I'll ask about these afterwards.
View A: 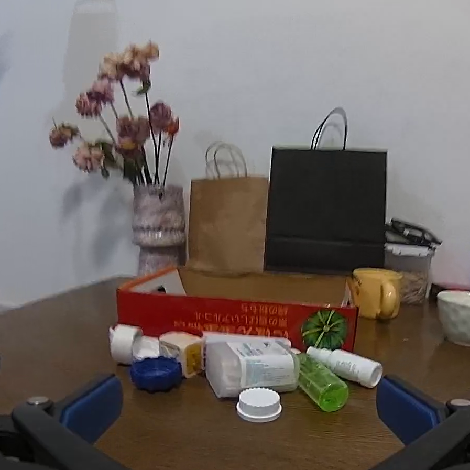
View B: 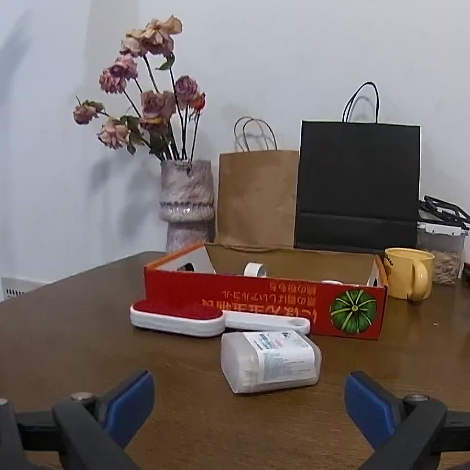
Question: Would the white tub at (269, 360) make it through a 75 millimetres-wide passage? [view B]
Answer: Yes.

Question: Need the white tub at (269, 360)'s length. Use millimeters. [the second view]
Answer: Maybe 98 millimetres.

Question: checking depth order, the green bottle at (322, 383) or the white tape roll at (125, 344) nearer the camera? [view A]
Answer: The green bottle is closer to the camera.

